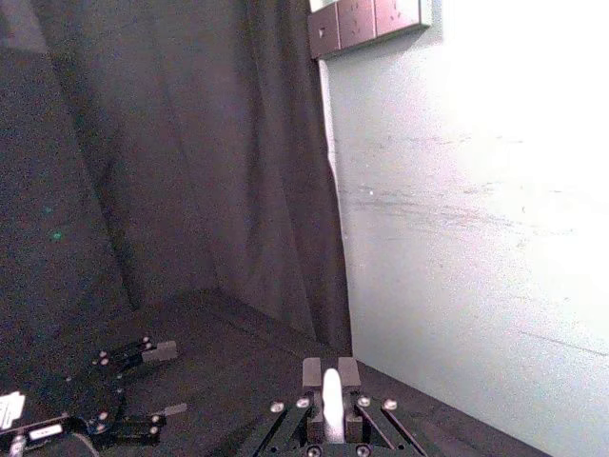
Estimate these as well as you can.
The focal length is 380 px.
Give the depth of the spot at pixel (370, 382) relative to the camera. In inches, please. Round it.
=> 19 in
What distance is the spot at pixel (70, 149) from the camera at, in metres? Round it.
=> 0.67 m
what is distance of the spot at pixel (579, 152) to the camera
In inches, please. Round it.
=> 21 in
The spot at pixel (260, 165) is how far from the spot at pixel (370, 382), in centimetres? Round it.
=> 54 cm
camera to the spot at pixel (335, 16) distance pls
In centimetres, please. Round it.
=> 74 cm
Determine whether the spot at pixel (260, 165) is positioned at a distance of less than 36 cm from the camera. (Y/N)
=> N
